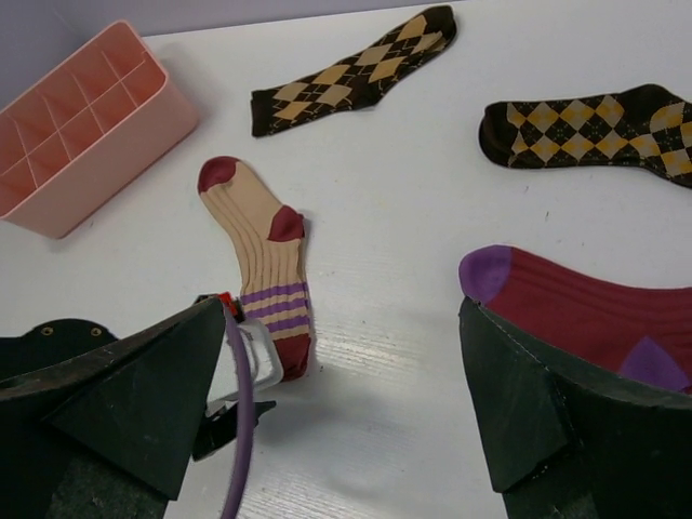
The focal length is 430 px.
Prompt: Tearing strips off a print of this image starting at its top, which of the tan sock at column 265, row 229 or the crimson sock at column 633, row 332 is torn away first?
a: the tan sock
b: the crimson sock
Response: a: the tan sock

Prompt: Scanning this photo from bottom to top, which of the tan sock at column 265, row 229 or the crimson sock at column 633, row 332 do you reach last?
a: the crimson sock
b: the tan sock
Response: b: the tan sock

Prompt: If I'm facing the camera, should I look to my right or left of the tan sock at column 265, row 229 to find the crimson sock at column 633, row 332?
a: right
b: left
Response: b: left

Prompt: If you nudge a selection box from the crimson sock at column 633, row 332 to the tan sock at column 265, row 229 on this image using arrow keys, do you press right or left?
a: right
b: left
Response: b: left

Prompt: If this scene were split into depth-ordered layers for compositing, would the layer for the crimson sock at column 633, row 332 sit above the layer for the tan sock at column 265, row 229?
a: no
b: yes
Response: b: yes

